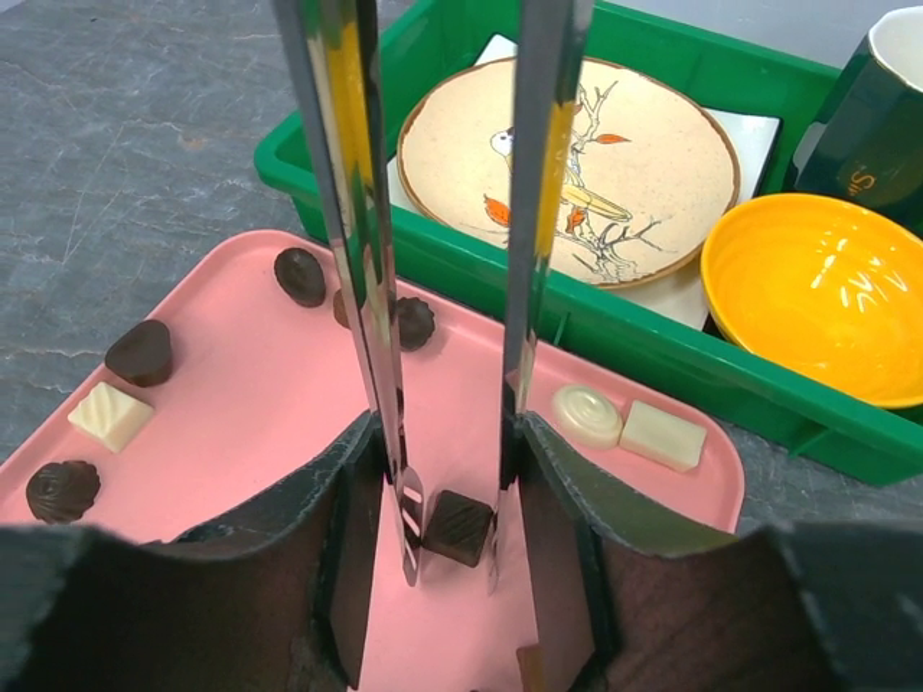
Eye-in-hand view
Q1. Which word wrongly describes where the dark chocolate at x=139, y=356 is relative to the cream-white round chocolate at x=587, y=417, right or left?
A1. right

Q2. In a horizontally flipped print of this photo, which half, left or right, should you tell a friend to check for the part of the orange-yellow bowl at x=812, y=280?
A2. left

